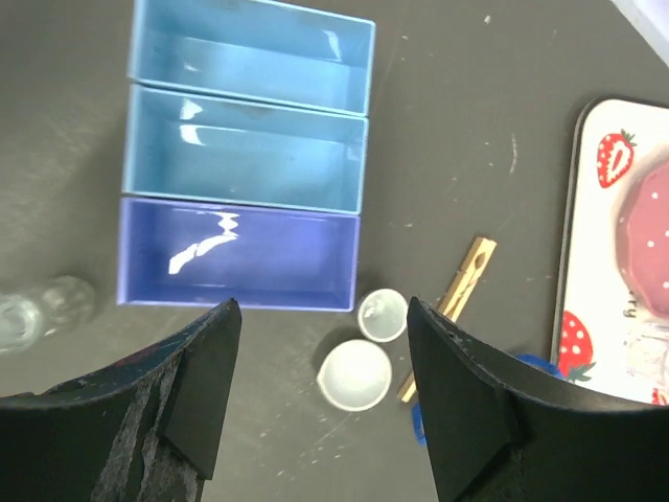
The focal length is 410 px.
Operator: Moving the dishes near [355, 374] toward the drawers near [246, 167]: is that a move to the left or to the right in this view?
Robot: Left.
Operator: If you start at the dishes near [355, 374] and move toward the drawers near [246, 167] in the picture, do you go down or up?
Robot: Up.
